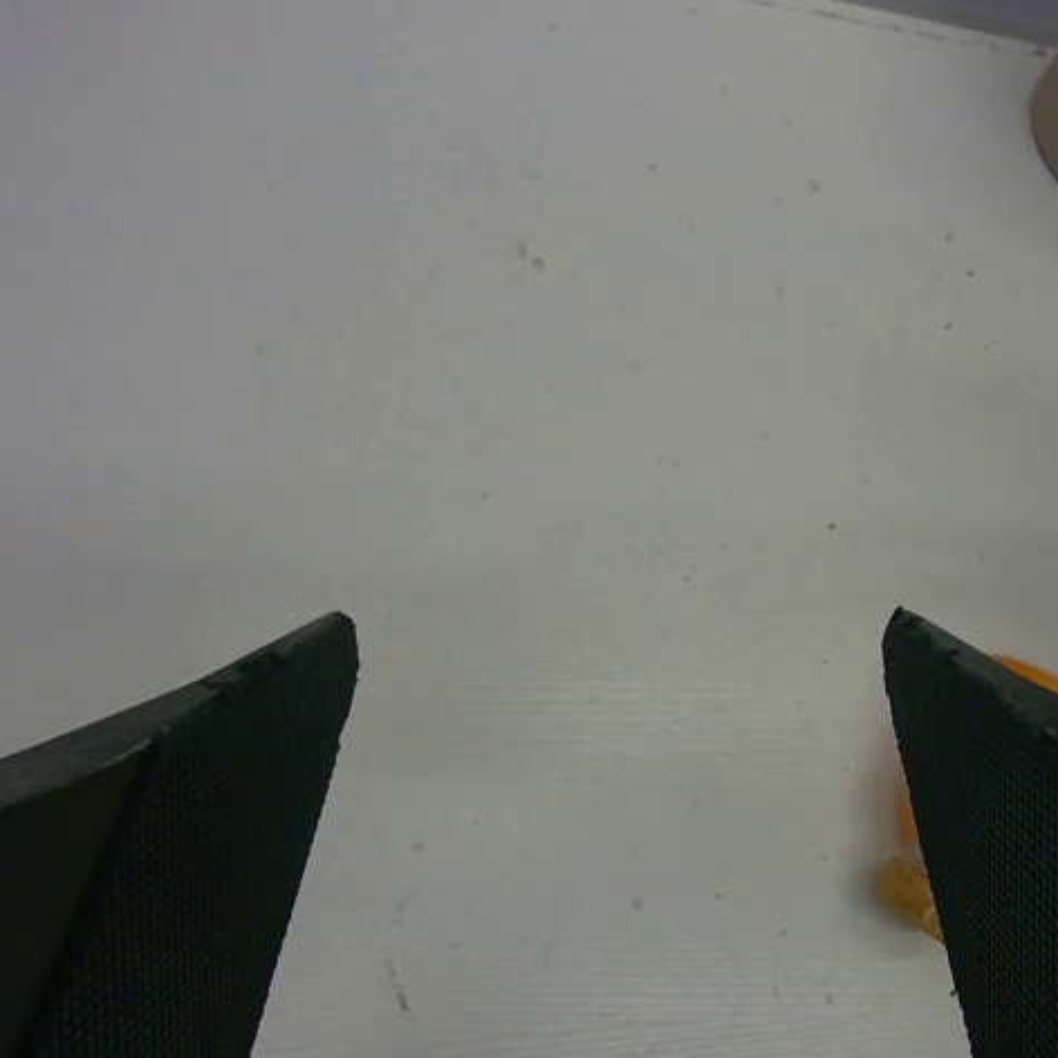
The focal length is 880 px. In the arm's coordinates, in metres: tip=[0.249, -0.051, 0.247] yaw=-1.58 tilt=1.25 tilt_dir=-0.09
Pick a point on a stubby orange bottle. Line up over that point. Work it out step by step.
Stubby orange bottle: pixel (904, 888)
Where the gripper would land: (501, 803)
Error right in the image ≈ 0.168 m
Error up in the image ≈ -0.034 m
Image right, in the arm's axes = (cos(yaw), sin(yaw)) = (cos(-1.58), sin(-1.58)) = (-0.009, -1.000)
Image up, in the arm's axes = (-sin(yaw), cos(yaw)) = (1.000, -0.009)
Move = error right * image right + error up * image up = 0.168 * (-0.009, -1.000) + (-0.034) * (1.000, -0.009) = (-0.036, -0.168) m
Target = tip + move = (0.249, -0.051) + (-0.036, -0.168) = (0.213, -0.219) m
Distance to move = sqrt((-0.036)^2 + (-0.168)^2) = 0.172 m
Lined up before the move (within 0.02 m)? 0.172 >= 0.02, so no
